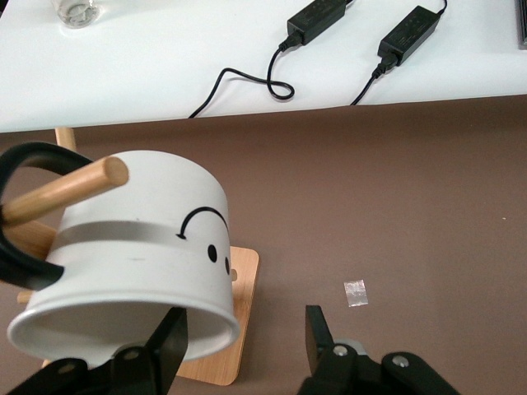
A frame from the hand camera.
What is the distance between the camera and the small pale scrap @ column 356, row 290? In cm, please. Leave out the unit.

39.1

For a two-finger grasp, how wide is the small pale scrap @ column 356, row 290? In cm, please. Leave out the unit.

2.4

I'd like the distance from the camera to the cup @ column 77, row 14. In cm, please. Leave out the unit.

65.0

